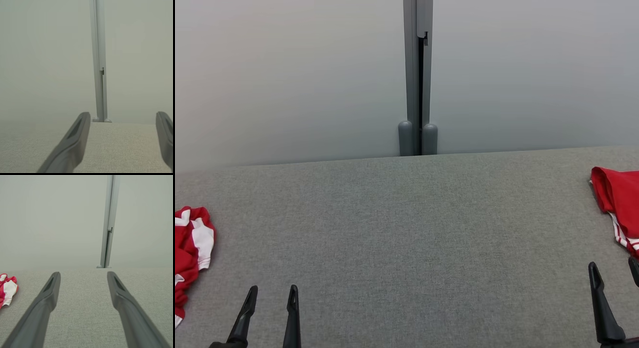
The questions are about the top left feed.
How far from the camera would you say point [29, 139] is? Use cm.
roughly 43.3 centimetres

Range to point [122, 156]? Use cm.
roughly 31.9 centimetres

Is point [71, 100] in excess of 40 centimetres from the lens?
yes

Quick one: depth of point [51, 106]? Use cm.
roughly 92.5 centimetres

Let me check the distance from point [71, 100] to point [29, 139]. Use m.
roughly 0.457 metres

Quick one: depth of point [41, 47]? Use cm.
roughly 85.9 centimetres

